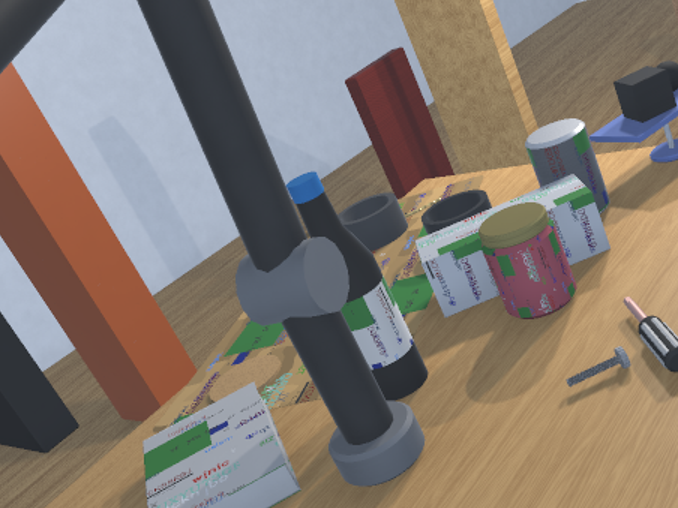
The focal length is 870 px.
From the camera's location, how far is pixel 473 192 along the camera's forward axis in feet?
3.688

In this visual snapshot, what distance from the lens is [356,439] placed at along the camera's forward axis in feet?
2.391

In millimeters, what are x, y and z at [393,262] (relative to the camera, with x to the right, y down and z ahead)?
(74, 12, 1158)

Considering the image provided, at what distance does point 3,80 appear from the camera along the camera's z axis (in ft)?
7.496

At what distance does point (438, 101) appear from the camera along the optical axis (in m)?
2.407

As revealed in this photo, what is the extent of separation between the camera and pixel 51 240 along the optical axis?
92.88 inches

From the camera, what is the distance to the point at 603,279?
2.858 ft

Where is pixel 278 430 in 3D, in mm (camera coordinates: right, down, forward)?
(-61, 181, 888)

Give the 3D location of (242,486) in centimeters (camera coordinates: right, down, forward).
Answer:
(-8.3, 20.2, 75.9)

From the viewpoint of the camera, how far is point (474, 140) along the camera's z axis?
7.875 feet

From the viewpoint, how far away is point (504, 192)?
121.6cm

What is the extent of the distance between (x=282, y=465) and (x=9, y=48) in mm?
424

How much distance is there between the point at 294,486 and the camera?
77.2 centimetres

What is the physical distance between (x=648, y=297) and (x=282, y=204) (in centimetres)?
37.2
